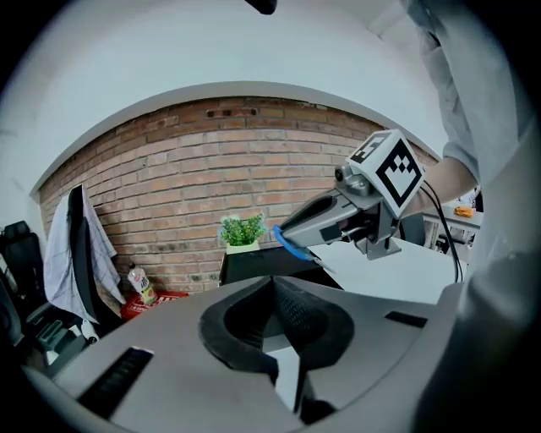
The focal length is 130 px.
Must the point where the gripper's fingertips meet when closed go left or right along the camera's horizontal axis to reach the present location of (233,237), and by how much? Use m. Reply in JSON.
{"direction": "left", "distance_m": 0.130}

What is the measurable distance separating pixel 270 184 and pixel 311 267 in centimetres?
39.9

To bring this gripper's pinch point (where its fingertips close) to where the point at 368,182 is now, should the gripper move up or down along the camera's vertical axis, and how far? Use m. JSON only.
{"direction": "up", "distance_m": 0.092}

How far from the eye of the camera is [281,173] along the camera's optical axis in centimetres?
57.3

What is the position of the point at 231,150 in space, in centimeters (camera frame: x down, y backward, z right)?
(-28.5, -51.3, -16.6)

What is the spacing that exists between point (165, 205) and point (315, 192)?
28.46 inches

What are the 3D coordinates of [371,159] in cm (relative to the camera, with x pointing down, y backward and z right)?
(-5.9, -10.6, 10.7)

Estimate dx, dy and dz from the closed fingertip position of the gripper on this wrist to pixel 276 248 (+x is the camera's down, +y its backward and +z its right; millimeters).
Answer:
(50, -293, 17)

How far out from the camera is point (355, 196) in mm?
136

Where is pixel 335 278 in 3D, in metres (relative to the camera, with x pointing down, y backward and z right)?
(0.185, -0.331, 0.195)

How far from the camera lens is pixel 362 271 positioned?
340 millimetres

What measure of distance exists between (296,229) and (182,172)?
22.36 inches

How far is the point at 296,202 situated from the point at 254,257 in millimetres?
355

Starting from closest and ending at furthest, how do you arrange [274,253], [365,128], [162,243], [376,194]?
[376,194]
[274,253]
[162,243]
[365,128]

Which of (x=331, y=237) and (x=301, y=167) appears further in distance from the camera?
(x=301, y=167)

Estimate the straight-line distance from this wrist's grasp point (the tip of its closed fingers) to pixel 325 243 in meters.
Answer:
0.08

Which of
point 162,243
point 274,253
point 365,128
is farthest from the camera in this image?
point 365,128

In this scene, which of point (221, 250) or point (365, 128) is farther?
point (365, 128)

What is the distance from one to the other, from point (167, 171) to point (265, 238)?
54.7cm

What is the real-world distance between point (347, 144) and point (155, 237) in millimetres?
1143

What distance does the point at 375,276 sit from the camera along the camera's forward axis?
0.30 m

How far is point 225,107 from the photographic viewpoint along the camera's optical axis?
469 millimetres

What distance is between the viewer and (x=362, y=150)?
13.8 centimetres

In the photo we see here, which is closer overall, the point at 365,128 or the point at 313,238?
the point at 313,238

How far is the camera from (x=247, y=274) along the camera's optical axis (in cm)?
28.2

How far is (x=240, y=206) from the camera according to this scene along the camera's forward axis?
558mm

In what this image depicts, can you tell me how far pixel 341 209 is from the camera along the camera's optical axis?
0.14 m
